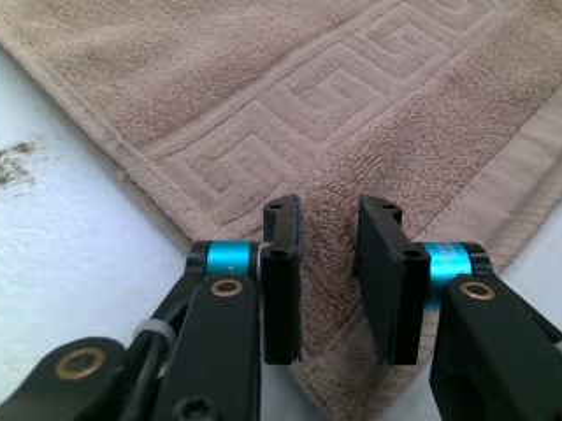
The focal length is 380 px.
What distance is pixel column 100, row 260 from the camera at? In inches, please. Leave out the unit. 4.5
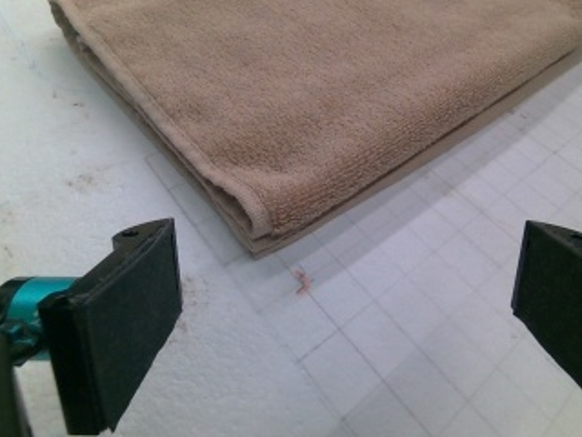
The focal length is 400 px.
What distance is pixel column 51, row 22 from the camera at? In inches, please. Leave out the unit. 9.9
